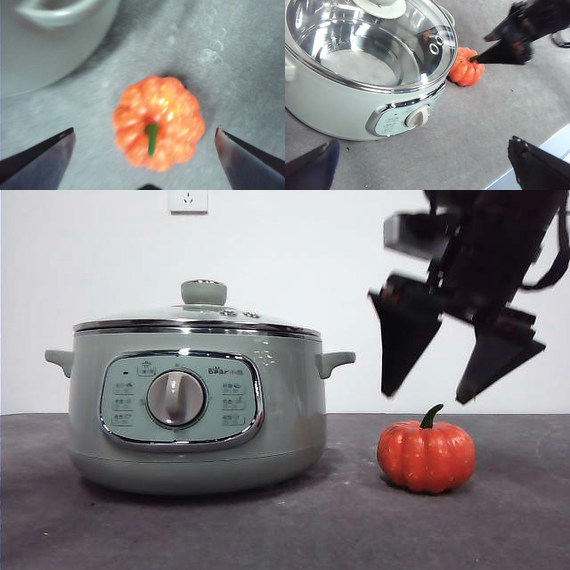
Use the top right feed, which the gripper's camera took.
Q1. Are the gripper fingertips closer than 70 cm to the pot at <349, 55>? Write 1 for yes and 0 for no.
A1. 1

